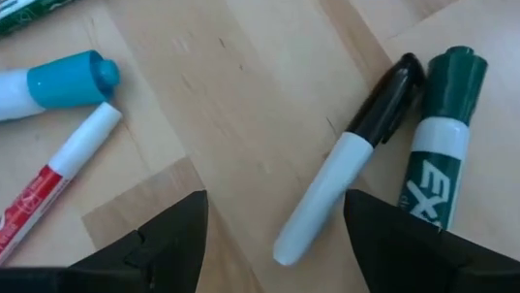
[request] If someone accidentally deleted half the image and the black-capped marker near x=346, y=158 vanished, which half went, right or left?
[reply] right
[request] If you push the dark green marker near x=438, y=140 sideways from its right side, as seen from the camera, does it move away from the gripper or toward the gripper?
[reply] toward the gripper
[request] Someone behind the camera is looking at the black-capped marker near x=346, y=158. Which way should they turn their head to see the dark green marker near x=438, y=140, right or left?
[reply] right
